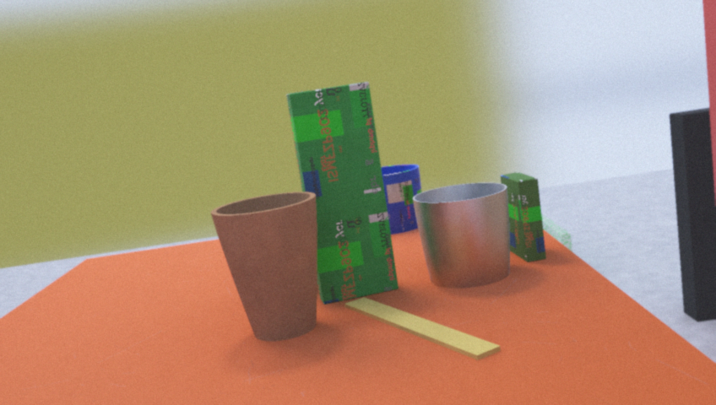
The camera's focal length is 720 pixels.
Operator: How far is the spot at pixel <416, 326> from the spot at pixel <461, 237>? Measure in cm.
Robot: 9.7 cm
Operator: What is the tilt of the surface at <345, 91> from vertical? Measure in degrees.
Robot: 0 deg
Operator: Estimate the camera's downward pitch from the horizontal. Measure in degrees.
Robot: 10 deg
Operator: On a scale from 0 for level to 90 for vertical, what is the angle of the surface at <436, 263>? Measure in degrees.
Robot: 84 deg
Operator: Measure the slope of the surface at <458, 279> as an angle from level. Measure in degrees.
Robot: 83 deg
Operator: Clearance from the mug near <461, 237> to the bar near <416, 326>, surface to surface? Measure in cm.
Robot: 5.7 cm
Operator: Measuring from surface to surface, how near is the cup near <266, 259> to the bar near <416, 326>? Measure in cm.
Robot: 3.0 cm
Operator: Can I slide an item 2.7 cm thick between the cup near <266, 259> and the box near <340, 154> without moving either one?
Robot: no
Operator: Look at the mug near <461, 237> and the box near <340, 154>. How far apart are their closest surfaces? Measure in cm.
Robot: 2.3 cm
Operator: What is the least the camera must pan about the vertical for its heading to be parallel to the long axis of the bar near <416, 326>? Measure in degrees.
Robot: 30 deg
